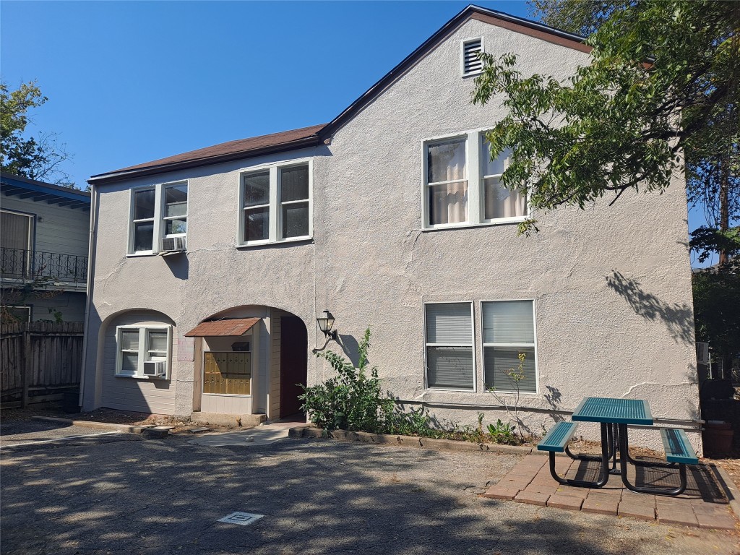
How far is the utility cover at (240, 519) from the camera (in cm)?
478.7
